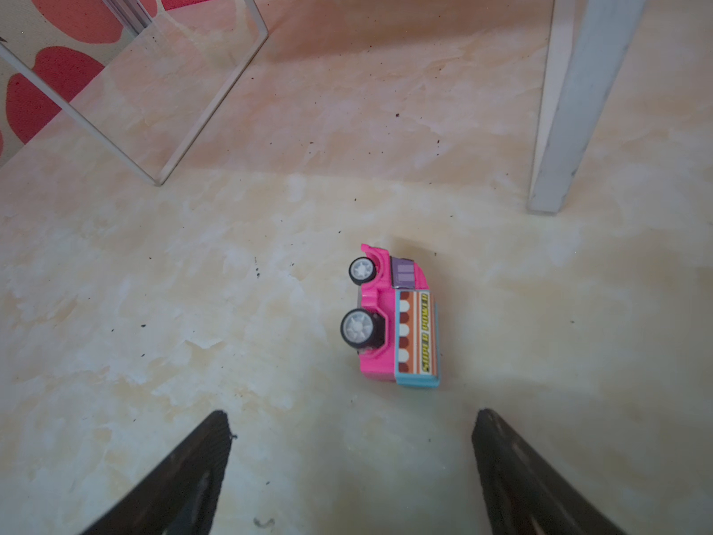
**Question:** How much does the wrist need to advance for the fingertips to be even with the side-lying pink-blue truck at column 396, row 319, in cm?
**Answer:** In the gripper's forward direction, the gap from the tips to the side-lying pink-blue truck at column 396, row 319 measures 2.5 centimeters.

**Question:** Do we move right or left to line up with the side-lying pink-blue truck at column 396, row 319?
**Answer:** The side of the gripper that the side-lying pink-blue truck at column 396, row 319 is on is the right.

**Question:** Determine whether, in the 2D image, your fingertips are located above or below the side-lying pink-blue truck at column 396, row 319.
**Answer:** The fingertips appear below the side-lying pink-blue truck at column 396, row 319 in the 2D image.

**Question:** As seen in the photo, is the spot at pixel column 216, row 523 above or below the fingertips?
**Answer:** The spot at pixel column 216, row 523 appears below the fingertips in the photo.

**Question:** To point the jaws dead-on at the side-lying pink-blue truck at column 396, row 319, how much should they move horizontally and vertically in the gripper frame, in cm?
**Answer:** The alignment correction needed for the side-lying pink-blue truck at column 396, row 319 in gripper coordinates is 1.7 centimeters right and 2.1 centimeters up.

